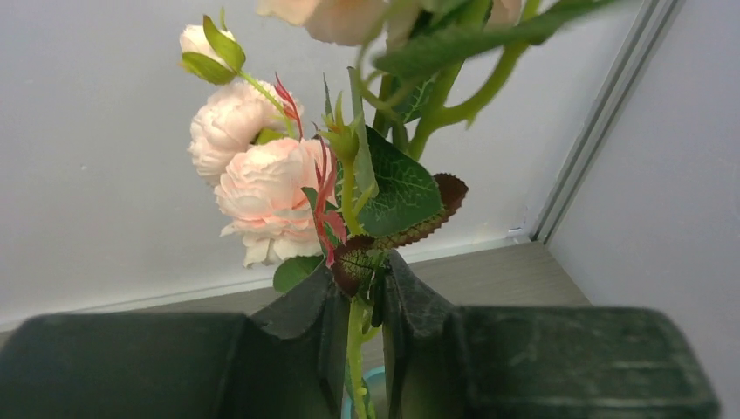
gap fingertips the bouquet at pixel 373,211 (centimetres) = 4
